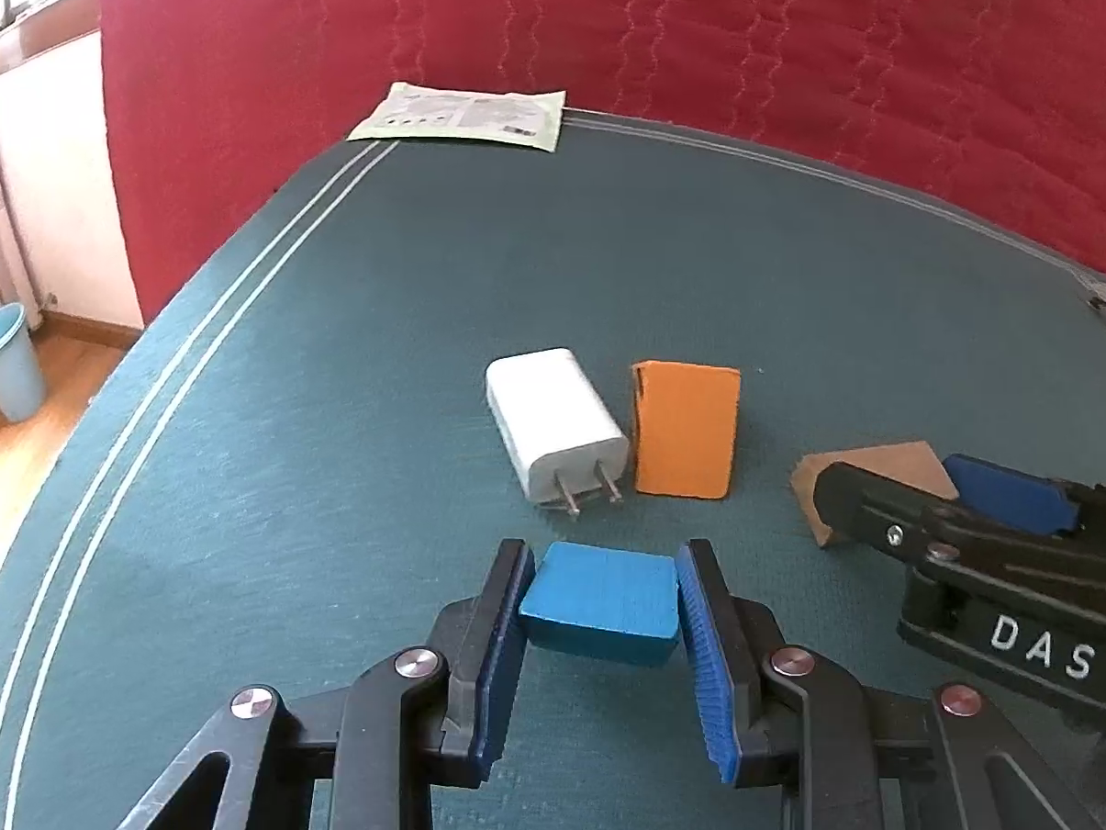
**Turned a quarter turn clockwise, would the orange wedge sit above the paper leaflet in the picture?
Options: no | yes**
no

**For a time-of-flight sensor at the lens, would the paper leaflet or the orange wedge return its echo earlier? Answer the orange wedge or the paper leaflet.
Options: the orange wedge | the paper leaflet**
the orange wedge

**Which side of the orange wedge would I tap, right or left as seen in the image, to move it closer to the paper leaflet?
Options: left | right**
right

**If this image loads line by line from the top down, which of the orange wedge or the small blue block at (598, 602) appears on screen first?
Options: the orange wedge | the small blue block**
the orange wedge

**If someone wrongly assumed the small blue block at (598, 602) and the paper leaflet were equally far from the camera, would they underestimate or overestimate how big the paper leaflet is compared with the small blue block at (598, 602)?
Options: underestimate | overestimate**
underestimate

